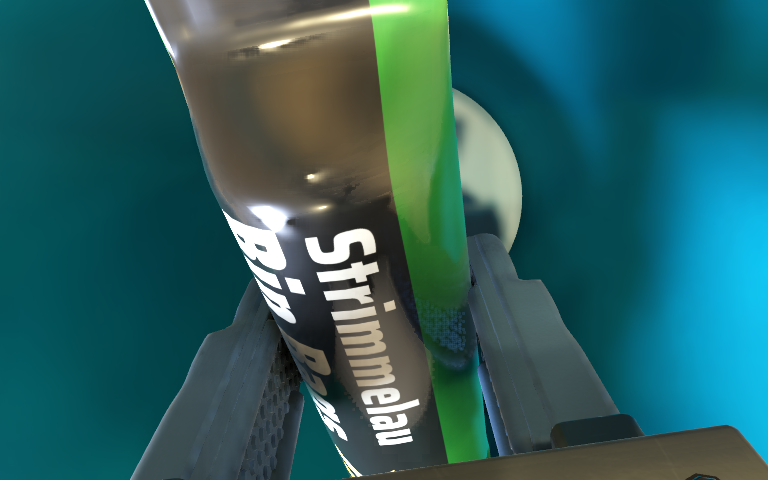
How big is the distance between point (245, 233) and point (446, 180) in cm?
3.8

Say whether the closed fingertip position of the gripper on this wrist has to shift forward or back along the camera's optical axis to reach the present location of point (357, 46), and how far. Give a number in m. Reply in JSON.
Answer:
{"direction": "back", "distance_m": 0.062}

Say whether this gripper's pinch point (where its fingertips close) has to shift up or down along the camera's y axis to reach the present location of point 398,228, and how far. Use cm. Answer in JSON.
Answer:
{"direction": "up", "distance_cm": 1.8}

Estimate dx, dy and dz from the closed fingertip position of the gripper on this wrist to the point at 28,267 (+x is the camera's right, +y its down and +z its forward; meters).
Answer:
(-0.112, -0.007, 0.011)

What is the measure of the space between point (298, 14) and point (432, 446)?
4.27 inches

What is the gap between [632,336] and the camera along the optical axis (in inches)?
8.70

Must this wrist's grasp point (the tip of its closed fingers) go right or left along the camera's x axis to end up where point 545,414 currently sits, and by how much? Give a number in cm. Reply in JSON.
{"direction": "right", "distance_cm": 2.6}

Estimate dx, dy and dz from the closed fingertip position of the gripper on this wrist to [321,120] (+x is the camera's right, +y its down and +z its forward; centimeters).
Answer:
(-1.0, -3.6, -6.6)

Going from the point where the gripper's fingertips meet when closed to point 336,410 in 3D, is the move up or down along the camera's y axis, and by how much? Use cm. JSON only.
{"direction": "down", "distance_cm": 2.6}

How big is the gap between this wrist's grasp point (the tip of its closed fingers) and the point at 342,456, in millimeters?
50

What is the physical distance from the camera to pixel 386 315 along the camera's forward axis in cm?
10.1

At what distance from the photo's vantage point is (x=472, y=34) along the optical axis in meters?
0.255

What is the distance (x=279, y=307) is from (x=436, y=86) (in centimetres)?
5.4

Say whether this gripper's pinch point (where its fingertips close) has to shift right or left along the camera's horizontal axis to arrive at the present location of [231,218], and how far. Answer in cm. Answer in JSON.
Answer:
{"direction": "left", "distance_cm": 2.7}

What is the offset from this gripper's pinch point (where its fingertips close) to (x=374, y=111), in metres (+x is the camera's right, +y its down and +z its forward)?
(-0.001, -0.038, -0.066)

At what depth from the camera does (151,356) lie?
0.216 m

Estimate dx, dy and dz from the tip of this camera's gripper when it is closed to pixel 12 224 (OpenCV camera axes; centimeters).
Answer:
(-11.1, -2.1, 0.3)

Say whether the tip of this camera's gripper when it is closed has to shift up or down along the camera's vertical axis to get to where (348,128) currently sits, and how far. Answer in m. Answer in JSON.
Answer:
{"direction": "up", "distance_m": 0.035}

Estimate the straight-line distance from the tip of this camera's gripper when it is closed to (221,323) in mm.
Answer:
150

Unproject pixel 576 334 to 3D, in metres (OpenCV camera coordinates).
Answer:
(0.098, 0.048, 0.261)
